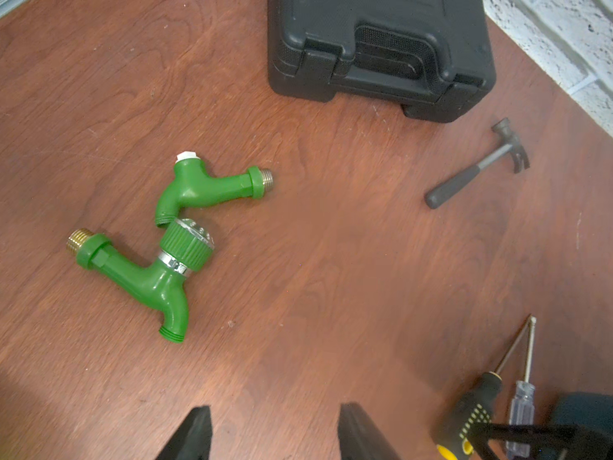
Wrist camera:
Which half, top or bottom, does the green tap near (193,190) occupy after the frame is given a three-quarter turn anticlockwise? top
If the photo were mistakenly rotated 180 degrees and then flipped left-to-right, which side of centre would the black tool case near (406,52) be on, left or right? right
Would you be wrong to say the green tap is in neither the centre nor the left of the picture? yes
